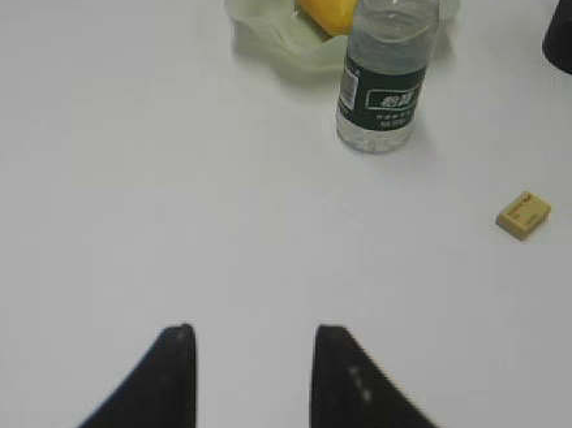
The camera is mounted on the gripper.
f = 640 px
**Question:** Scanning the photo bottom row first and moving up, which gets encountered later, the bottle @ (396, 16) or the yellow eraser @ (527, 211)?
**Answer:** The bottle.

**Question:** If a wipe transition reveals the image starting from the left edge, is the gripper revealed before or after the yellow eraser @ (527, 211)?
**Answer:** Before.

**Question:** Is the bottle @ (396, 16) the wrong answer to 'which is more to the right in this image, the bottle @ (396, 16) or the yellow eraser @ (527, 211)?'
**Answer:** Yes.

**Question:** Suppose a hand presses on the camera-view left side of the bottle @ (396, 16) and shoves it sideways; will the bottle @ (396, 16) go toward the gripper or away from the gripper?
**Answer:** Away from the gripper.

